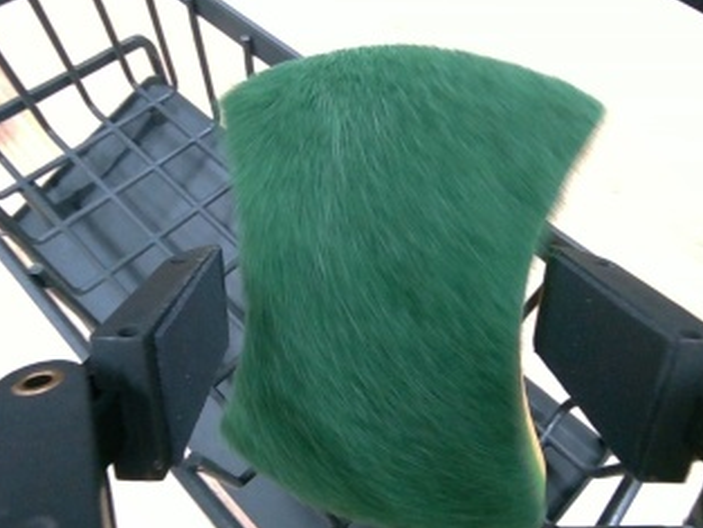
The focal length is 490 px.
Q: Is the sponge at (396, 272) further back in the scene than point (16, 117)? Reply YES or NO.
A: NO
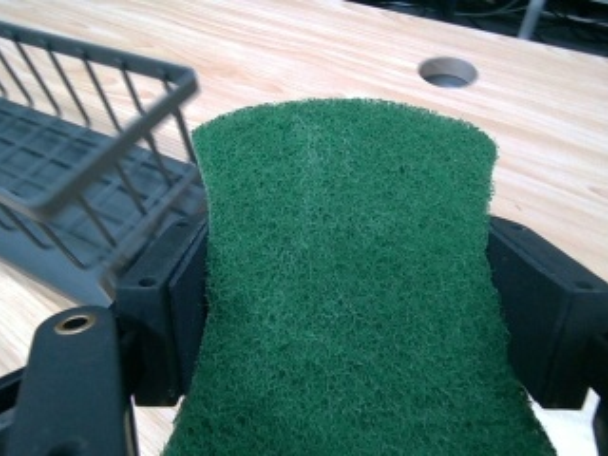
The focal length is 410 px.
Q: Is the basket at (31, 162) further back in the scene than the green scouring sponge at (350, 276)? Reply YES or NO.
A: YES
